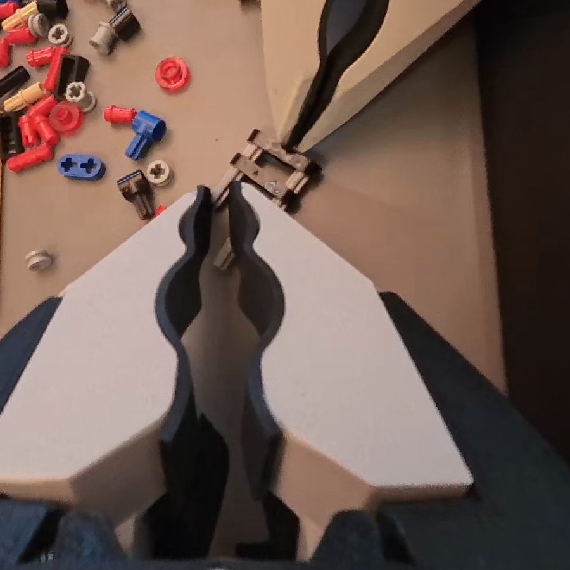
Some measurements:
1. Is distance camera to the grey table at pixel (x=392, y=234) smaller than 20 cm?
Yep.
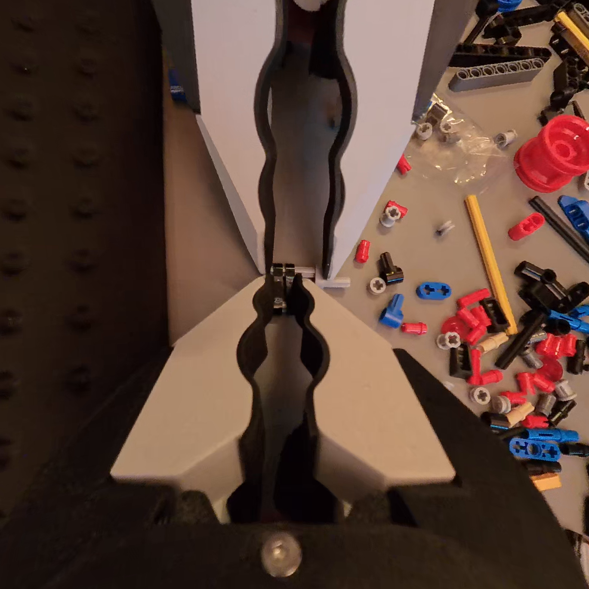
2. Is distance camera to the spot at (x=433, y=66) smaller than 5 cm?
Nope.
